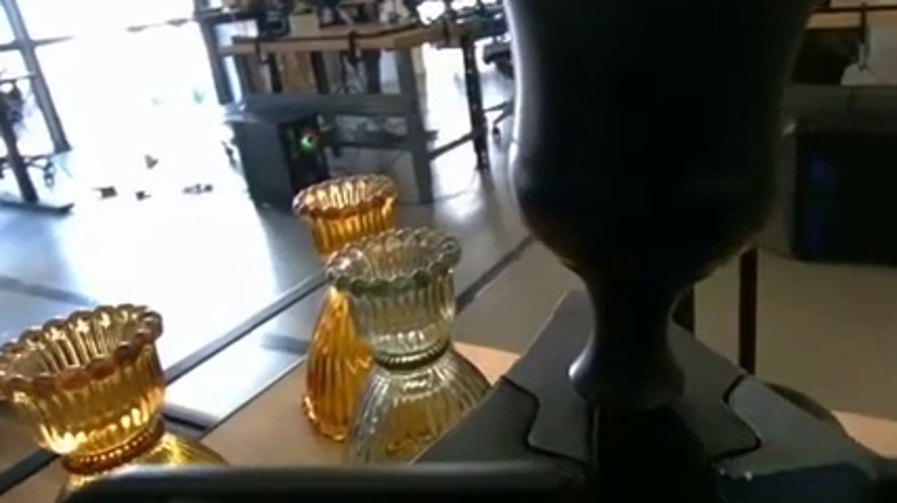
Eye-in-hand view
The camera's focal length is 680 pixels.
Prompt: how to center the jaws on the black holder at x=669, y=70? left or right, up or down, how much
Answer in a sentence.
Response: The planar move that aligns the end effector with the black holder at x=669, y=70 is 0.2cm right and 4.5cm up.

